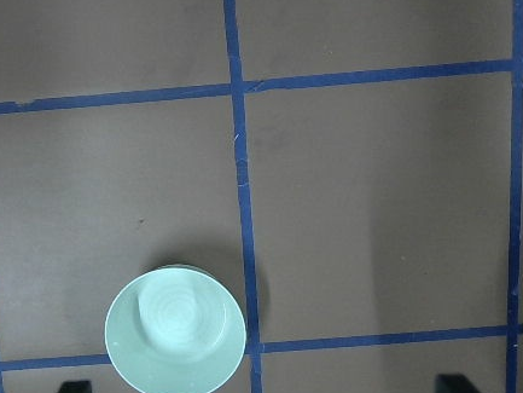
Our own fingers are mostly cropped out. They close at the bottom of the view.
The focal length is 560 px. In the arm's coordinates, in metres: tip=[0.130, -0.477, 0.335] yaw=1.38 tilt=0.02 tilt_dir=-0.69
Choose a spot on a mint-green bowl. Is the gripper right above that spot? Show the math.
Mint-green bowl: at (175, 333)
Where the gripper would land: (238, 209)
Offset right in the image ≈ -0.060 m
Offset up in the image ≈ -0.113 m
Image right, in the arm's axes = (cos(yaw), sin(yaw)) = (cos(1.38), sin(1.38)) = (0.190, 0.982)
Image up, in the arm's axes = (-sin(yaw), cos(yaw)) = (-0.982, 0.190)
Move = offset right × image right + offset up × image up = -0.060 × (0.190, 0.982) + (-0.113) × (-0.982, 0.190) = (0.100, -0.080) m
New position = tip + move = (0.130, -0.477) + (0.100, -0.080) = (0.230, -0.557) m
Length of the move = √(0.100² + (-0.080)²) = 0.128 m
Lined up (within 0.02 m)? 0.128 ≥ 0.02, so no
